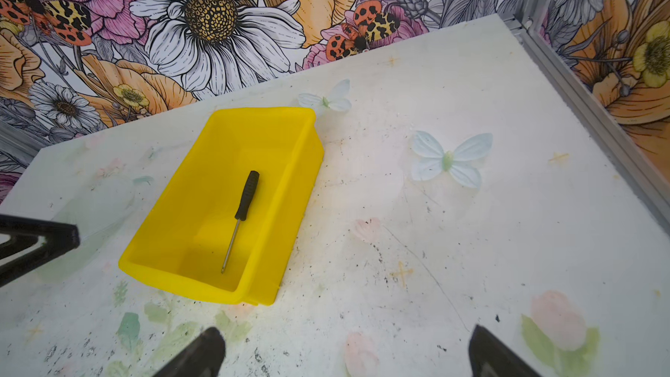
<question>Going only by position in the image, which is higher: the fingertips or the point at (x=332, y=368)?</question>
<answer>the fingertips</answer>
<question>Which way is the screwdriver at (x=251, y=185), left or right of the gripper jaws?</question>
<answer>left</answer>
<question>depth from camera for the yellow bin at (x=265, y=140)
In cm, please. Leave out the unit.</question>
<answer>40.8</answer>
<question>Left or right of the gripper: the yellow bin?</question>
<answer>left</answer>
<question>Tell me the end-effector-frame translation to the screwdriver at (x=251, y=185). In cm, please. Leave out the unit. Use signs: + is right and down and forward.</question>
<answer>-13.6, 6.7, 27.8</answer>
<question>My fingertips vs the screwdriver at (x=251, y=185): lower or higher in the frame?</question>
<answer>lower</answer>
